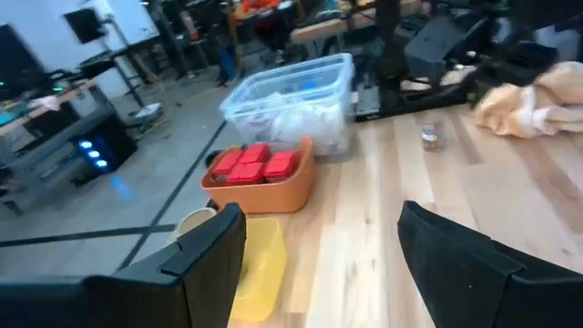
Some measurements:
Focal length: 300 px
more distant of the spot at (148, 92) / the spot at (432, 207) = The spot at (148, 92)
the spot at (308, 308) z-depth = 0.38 m
camera-to-spot at (253, 193) distance = 0.51 m
the spot at (149, 220)-the spot at (125, 146) closer to camera = The spot at (149, 220)
lens-to-spot at (85, 70) distance = 3.66 m
